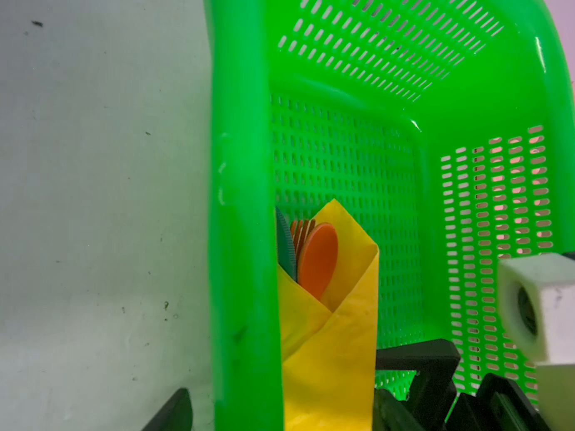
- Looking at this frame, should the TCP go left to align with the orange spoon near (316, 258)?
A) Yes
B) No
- B) No
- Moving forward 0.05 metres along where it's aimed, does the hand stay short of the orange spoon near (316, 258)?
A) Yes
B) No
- A) Yes
